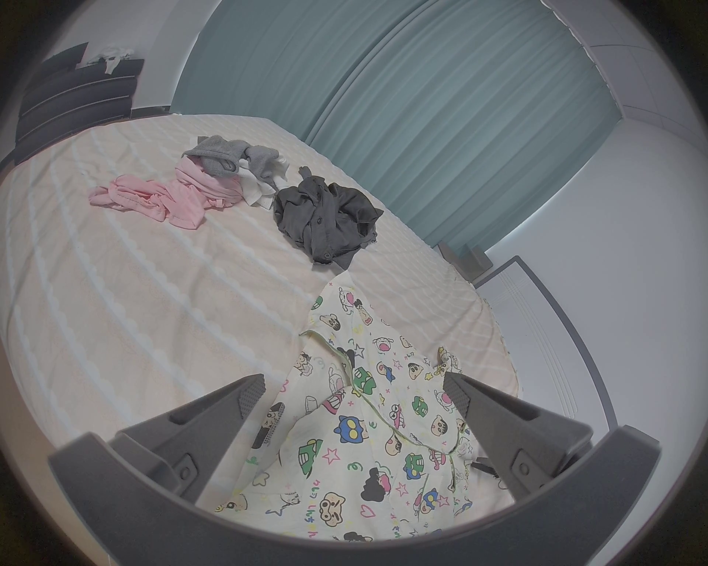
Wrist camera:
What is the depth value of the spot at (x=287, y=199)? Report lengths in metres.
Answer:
0.391 metres
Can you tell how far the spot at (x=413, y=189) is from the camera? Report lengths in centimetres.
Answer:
132.5 centimetres
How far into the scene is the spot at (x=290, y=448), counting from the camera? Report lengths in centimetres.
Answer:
17.3 centimetres
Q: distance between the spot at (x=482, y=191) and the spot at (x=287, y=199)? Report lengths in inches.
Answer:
59.6 inches
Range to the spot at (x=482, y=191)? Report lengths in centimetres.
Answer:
121.8 centimetres
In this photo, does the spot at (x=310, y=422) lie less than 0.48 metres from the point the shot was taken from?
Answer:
Yes
